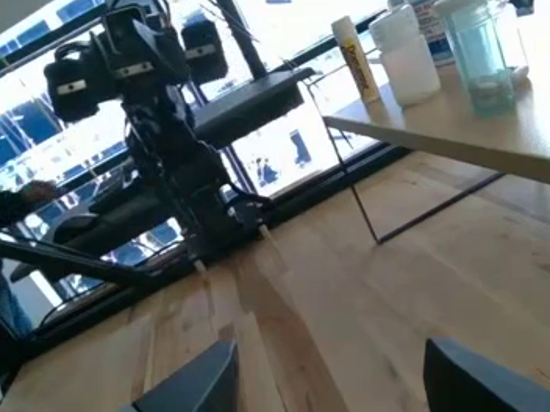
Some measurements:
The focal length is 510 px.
To be level with the translucent white bottle @ [400, 42], the gripper must still advance 27.6cm.
In the wrist camera image, pointing straight at the translucent white bottle @ [400, 42] requires the gripper to move up.
To center on the translucent white bottle @ [400, 42], the arm must translate right.
